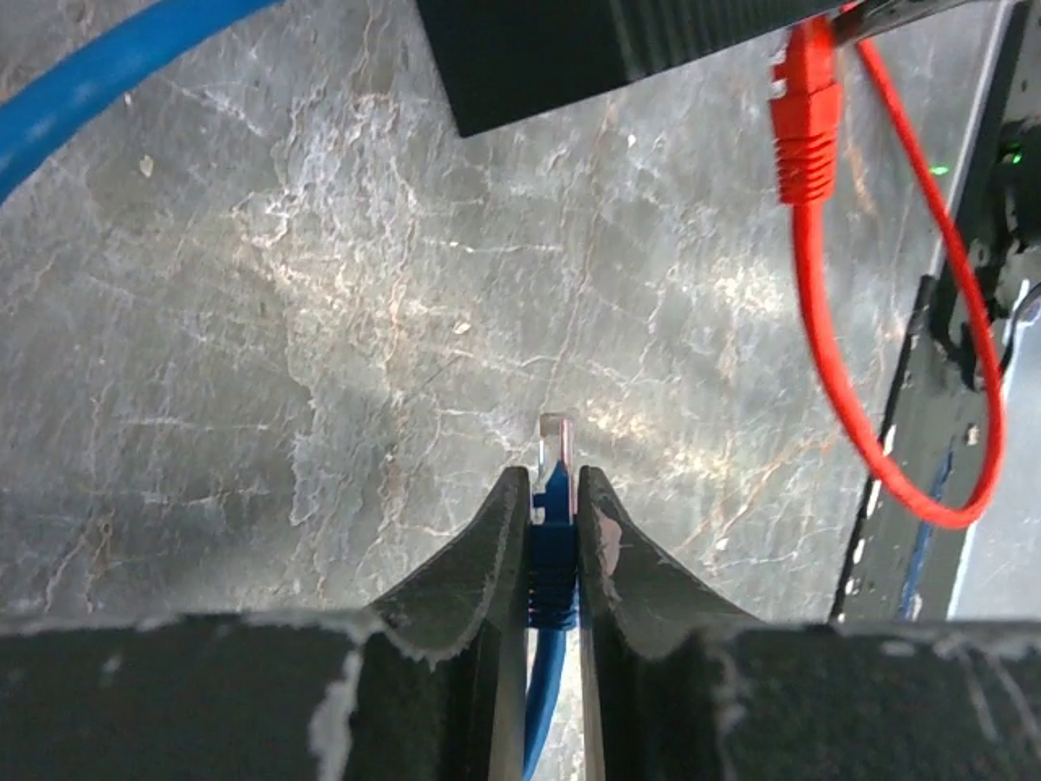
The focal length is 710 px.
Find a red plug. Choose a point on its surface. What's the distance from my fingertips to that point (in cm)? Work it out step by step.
Where the fingertips would meet: at (553, 481), depth ≈ 14.9 cm
Red plug: at (807, 96), depth ≈ 12.8 cm
Forward = object depth − fingertip depth = 12.8 − 14.9 = -2.1 cm
Right of the fingertips ≈ 4.7 cm
Down from the fingertips ≈ -7.3 cm
Straight-line distance = √(forward² + right² + down²) = √((-2.1)² + 4.7² + (-7.3)²) = 8.9 cm
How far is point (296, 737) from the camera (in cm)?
3.1
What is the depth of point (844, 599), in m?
0.319
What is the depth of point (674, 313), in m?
0.227
